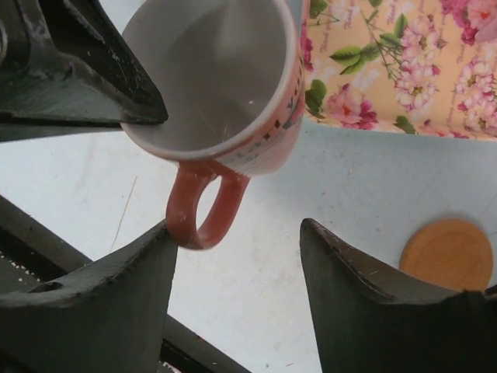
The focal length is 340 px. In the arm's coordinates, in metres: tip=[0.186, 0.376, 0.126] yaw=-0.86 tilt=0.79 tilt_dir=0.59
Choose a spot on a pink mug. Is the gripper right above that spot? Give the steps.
Pink mug: pixel (216, 47)
Going straight down, the gripper lands at: (221, 195)
Offset right in the image ~ -0.008 m
Offset up in the image ~ 0.078 m
Image right, in the arm's axes = (cos(yaw), sin(yaw)) = (cos(-0.86), sin(-0.86)) = (0.652, -0.758)
Image up, in the arm's axes = (-sin(yaw), cos(yaw)) = (0.758, 0.652)
Move = offset right * image right + offset up * image up = -0.008 * (0.652, -0.758) + 0.078 * (0.758, 0.652) = (0.054, 0.057) m
New position = tip + move = (0.186, 0.376) + (0.054, 0.057) = (0.240, 0.433) m
Distance to move = sqrt(0.054**2 + 0.057**2) = 0.079 m
Lined up (within 0.02 m)? 0.079 >= 0.02, so no
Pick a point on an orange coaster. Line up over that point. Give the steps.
Orange coaster: pixel (447, 252)
Going straight down, the gripper lands at: (221, 195)
Offset right in the image ~ 0.202 m
Offset up in the image ~ -0.057 m
Image right, in the arm's axes = (cos(yaw), sin(yaw)) = (cos(-0.86), sin(-0.86)) = (0.652, -0.758)
Image up, in the arm's axes = (-sin(yaw), cos(yaw)) = (0.758, 0.652)
Move = offset right * image right + offset up * image up = 0.202 * (0.652, -0.758) + (-0.057) * (0.758, 0.652) = (0.088, -0.190) m
New position = tip + move = (0.186, 0.376) + (0.088, -0.190) = (0.274, 0.186) m
Distance to move = sqrt(0.088**2 + (-0.190)**2) = 0.209 m
Lined up to begin with (within 0.02 m)? 0.209 >= 0.02, so no
